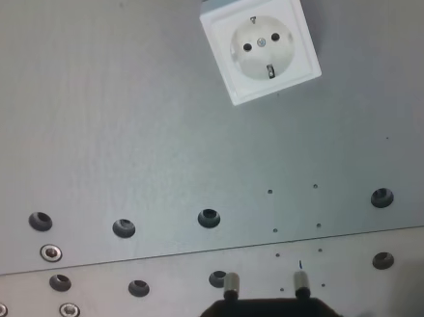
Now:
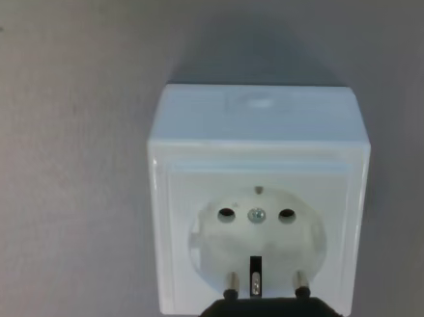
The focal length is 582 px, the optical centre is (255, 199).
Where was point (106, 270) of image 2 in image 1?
[205, 119]
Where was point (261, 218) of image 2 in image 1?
[263, 43]
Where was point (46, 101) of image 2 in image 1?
[150, 33]
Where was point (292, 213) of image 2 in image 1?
[277, 35]
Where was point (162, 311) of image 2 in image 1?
[233, 101]
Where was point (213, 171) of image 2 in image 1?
[230, 17]
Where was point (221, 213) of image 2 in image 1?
[245, 48]
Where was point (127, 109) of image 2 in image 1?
[187, 22]
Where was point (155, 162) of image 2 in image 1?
[205, 23]
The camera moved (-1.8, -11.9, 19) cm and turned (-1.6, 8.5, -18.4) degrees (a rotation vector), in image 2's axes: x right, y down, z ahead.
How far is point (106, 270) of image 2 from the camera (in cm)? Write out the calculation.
Same point in image 1: (205, 119)
Lens distortion: small
With the camera's turn undone = (205, 119) rotated by (1.6, -8.5, 18.4) degrees = (149, 75)
Parallax in y = 75 - 270 = -195 px
Pixels from centre = 75 - 199 = -124 px
Depth = (focal length * move down - pixels from centre * move ahead) / parallax = (582 * (-11.9) - (-124) * 19) / (-195) = (-6925.8 - (-2356)) / (-195) = -4569.8 / (-195) = 23.4 cm
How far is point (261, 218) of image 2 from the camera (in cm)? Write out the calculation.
Same point in image 1: (263, 43)
Lens distortion: small
With the camera's turn undone = (263, 43) rotated by (1.6, -8.5, 18.4) degrees = (230, 22)
Parallax in y = 22 - 218 = -196 px
Pixels from centre = 22 - 199 = -177 px
Depth = (focal length * move down - pixels from centre * move ahead) / parallax = (582 * (-11.9) - (-177) * 19) / (-196) = (-6925.8 - (-3363)) / (-196) = -3562.8 / (-196) = 18.2 cm
